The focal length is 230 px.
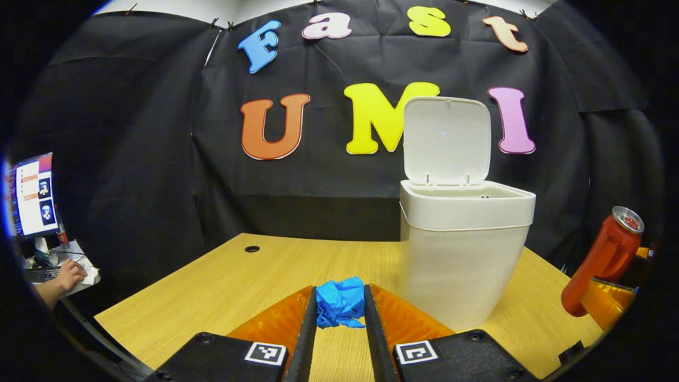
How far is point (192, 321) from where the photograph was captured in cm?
28.7

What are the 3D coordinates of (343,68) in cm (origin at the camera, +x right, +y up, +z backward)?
(1.1, 53.0, -72.1)

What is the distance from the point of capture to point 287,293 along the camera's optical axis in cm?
43.0

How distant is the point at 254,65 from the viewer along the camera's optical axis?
30.23 inches

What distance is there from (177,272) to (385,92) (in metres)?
0.92

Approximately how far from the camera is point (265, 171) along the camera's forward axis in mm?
800

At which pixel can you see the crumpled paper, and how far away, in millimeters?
(340, 303), 126 millimeters

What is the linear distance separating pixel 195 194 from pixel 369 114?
802 millimetres

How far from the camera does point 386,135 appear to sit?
707 mm

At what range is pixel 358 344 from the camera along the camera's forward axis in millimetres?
276

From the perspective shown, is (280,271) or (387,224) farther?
(387,224)

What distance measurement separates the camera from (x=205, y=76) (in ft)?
2.55

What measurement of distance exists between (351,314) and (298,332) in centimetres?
5.2

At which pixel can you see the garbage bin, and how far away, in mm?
(460,254), 233 mm

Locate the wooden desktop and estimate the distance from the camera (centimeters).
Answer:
(228,288), 43.1 centimeters

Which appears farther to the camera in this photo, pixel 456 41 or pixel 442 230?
pixel 456 41

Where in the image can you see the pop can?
(602,259)

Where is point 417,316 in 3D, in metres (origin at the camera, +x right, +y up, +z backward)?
(0.040, -0.074, -0.093)

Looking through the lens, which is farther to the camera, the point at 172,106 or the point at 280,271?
the point at 172,106

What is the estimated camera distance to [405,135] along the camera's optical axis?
0.40 meters

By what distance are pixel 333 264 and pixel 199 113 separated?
0.90 metres
